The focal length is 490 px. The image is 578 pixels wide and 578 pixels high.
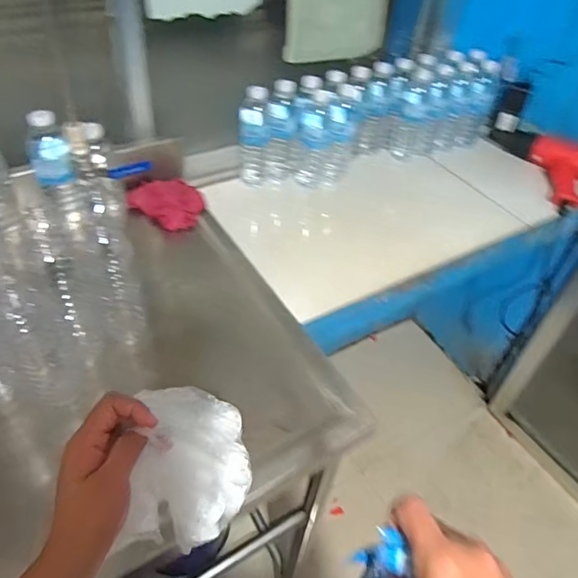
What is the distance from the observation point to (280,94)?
0.933 metres

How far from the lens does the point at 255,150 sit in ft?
3.228

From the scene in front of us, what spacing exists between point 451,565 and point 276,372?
38.3 cm

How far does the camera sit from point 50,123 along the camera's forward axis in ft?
2.281

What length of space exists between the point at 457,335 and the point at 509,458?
417 millimetres

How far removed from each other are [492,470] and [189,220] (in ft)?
3.961

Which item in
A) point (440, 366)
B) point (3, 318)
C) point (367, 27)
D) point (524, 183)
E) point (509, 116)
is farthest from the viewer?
point (440, 366)

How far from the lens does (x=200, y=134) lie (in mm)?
1092

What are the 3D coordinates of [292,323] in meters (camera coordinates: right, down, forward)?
(0.005, 0.051, 0.732)

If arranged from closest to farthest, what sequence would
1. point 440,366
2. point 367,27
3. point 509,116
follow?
point 367,27
point 509,116
point 440,366

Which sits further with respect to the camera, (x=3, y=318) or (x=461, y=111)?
(x=461, y=111)

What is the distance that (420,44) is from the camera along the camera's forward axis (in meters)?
1.147

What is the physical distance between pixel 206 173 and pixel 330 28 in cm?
37.5

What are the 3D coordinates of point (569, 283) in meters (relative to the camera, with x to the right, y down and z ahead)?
(0.708, -0.015, 1.253)

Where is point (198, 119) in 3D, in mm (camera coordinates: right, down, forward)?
(-201, -379, 1076)

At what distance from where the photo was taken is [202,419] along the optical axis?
44.6cm

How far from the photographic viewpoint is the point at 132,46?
766 millimetres

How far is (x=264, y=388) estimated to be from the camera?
0.655 meters

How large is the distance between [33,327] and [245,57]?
0.753 m

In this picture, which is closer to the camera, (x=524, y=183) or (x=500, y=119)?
(x=524, y=183)

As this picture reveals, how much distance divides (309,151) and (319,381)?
0.533 meters

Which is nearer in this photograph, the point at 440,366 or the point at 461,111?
the point at 461,111

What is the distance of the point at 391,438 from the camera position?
1.569 m
